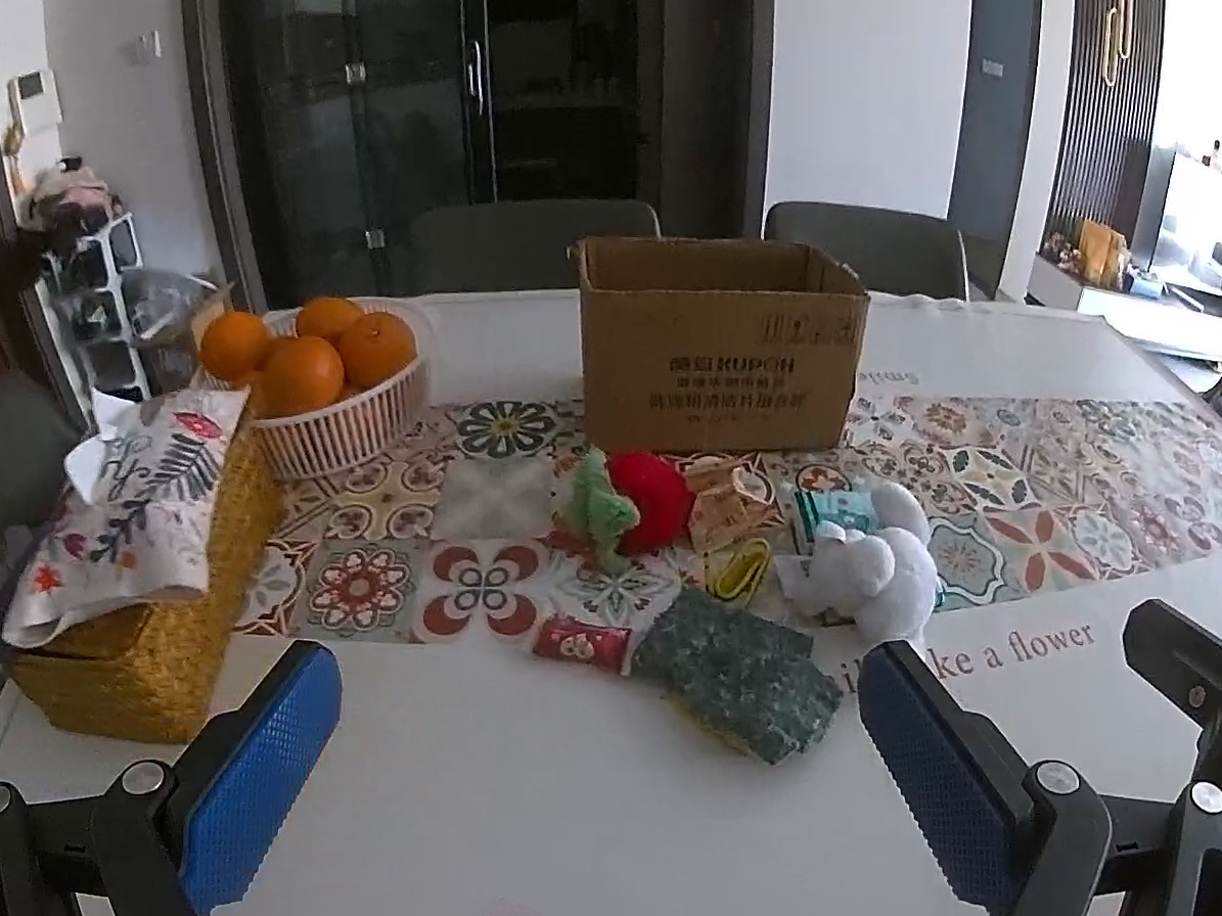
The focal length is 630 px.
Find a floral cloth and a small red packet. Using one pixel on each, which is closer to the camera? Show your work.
Floral cloth: pixel (142, 581), depth ≈ 26.0 cm
Small red packet: pixel (582, 644), depth ≈ 37.5 cm
Depths: 26.0 < 37.5
Answer: floral cloth
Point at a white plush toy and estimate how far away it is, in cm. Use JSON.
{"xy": [873, 576], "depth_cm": 35.4}
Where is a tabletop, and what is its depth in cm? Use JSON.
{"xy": [567, 887], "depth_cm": 26.7}
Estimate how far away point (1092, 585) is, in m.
0.406
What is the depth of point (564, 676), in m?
0.374
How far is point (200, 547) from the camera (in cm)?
29.4
